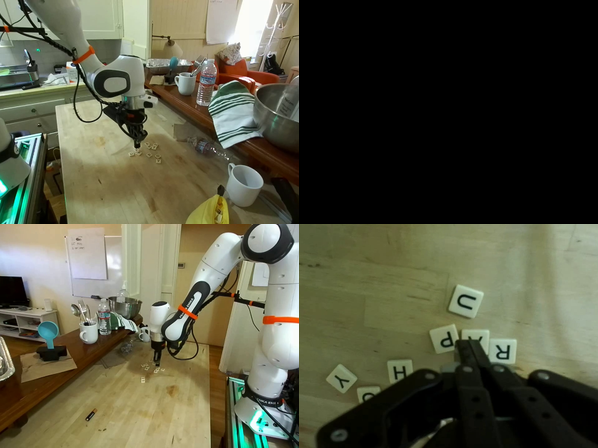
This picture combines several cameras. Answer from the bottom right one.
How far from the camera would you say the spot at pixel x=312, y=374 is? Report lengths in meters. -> 0.21 meters.
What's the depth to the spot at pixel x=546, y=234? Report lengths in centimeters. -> 17 centimeters.
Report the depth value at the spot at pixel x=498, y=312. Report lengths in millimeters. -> 188 millimeters.
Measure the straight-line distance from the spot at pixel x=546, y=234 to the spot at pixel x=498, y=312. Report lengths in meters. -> 0.05 meters.
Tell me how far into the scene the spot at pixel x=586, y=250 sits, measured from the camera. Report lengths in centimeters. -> 17 centimeters.
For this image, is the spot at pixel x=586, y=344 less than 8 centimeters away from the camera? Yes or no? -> No.
